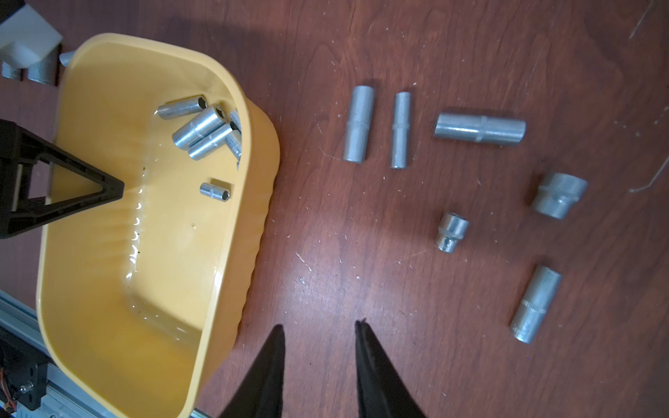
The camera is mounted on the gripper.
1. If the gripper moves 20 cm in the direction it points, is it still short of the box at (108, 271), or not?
No
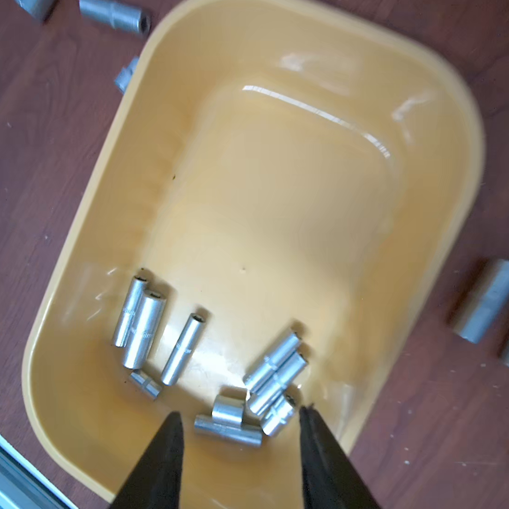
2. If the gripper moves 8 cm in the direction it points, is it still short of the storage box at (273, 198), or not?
Yes
